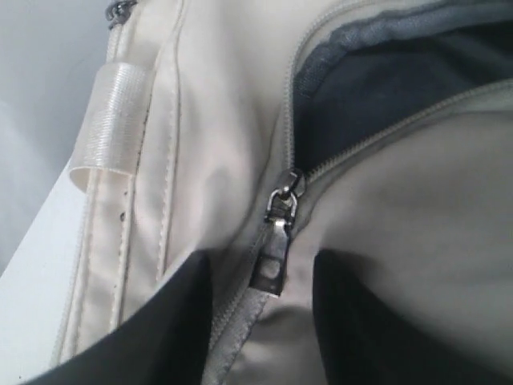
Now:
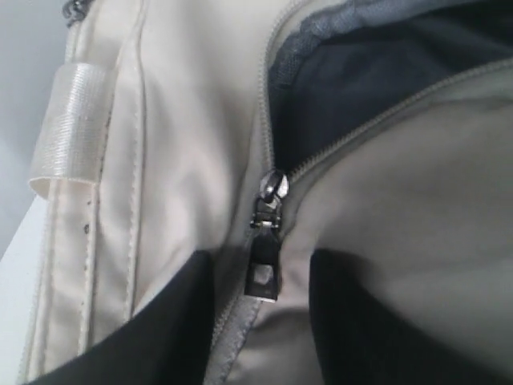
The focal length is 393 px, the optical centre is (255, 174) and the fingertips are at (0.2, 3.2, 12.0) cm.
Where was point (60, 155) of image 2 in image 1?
[102, 147]
